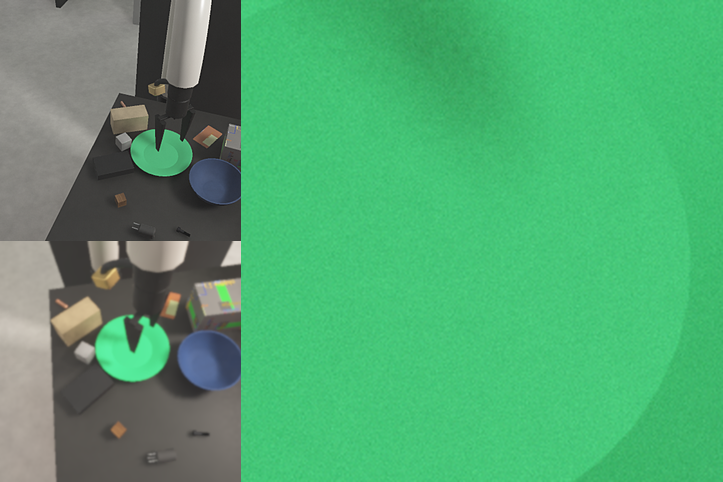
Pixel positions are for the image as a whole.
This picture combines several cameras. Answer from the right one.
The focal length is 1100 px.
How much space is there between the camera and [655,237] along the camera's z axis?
0.629 feet

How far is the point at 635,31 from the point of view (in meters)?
0.177

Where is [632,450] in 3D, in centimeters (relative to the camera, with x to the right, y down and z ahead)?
(2.8, 3.9, 20.4)

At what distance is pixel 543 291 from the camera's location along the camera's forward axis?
0.195 meters

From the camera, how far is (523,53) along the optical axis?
7.14 inches

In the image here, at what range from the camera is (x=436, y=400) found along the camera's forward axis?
201 millimetres

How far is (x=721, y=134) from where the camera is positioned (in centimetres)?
18.2

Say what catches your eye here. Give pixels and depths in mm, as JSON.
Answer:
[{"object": "plate", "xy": [410, 255], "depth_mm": 192}]

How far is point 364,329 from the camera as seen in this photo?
0.196 metres

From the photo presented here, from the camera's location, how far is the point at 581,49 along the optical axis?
181 millimetres

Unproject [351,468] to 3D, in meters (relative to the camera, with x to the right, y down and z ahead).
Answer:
(-0.024, 0.043, 0.205)
